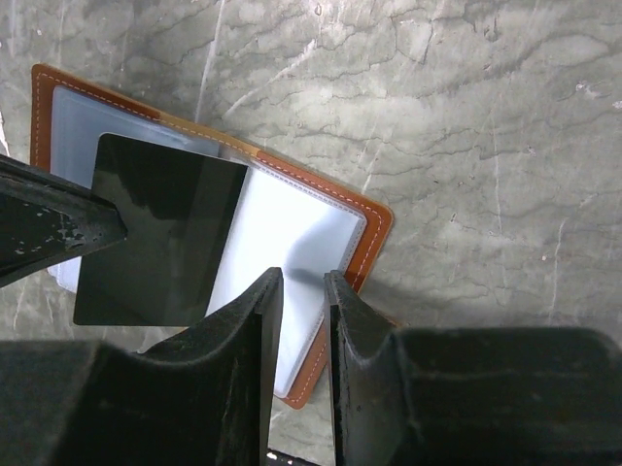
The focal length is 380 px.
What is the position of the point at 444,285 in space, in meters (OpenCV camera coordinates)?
(0.047, 0.021, 0.141)

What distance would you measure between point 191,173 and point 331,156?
53mm

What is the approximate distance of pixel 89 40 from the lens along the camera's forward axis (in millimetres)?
163

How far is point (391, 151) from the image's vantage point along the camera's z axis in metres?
0.13

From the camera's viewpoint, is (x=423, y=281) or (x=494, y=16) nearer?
(x=494, y=16)

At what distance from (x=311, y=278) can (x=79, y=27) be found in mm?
147

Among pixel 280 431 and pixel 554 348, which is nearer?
pixel 554 348

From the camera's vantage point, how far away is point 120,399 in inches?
1.56

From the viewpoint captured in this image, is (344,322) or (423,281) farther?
(423,281)

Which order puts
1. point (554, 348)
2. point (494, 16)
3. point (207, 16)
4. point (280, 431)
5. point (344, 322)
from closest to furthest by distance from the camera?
point (554, 348)
point (344, 322)
point (494, 16)
point (207, 16)
point (280, 431)

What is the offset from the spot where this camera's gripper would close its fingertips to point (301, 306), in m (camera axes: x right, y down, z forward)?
(-0.004, 0.015, 0.012)

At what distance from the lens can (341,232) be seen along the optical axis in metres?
0.15

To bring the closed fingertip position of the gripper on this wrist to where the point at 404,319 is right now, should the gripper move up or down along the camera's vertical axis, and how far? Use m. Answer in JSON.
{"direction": "down", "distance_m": 0.019}

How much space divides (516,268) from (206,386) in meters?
0.11

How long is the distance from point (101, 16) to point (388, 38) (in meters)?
0.12

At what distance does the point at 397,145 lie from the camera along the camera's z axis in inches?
5.21

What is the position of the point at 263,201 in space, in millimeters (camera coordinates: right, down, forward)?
(-22, -12, 153)

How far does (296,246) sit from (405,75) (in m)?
0.07

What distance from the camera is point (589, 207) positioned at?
0.386 feet

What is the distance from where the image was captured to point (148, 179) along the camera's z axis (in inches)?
5.50

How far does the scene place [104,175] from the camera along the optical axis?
134 millimetres

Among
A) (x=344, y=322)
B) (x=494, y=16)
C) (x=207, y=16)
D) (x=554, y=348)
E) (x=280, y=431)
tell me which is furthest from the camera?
(x=280, y=431)

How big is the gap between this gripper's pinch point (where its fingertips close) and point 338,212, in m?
0.03

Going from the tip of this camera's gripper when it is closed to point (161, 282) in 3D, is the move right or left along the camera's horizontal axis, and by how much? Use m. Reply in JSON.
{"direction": "left", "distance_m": 0.062}

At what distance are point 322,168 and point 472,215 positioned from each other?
56 millimetres

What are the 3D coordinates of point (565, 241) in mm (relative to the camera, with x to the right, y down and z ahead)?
(80, 4, 123)

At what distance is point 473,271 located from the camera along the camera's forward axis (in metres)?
0.14
